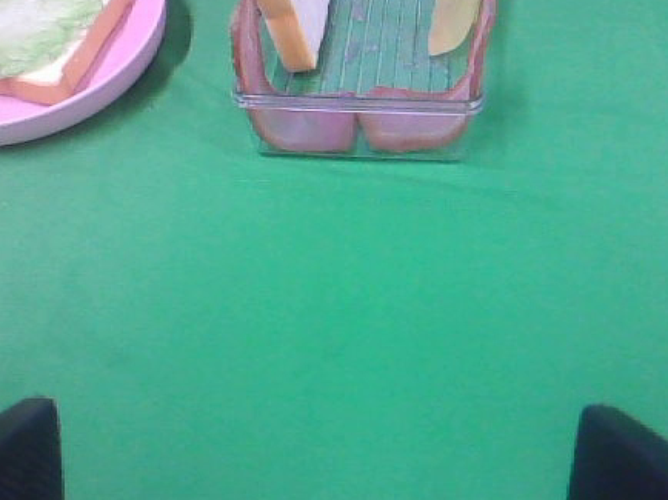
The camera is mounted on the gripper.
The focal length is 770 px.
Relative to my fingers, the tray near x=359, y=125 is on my right.
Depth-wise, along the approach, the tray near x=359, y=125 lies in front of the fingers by 0.32m.
